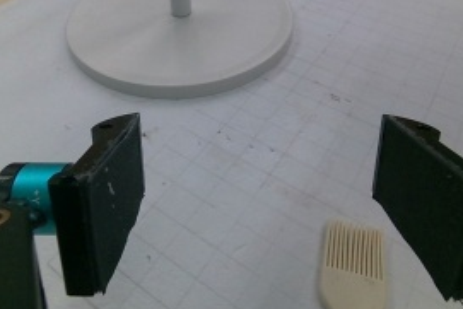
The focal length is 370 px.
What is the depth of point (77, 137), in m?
0.259
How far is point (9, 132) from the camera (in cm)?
26.1
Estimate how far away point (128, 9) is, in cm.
35.3
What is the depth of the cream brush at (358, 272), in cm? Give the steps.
Real span ≈ 3.4 cm
Endpoints: (318, 272), (385, 272)
Apparent span = 385 - 318 = 67 px
Depth = focal length × real span / apparent span = 370 × 3.4 / 67 = 18.8 cm
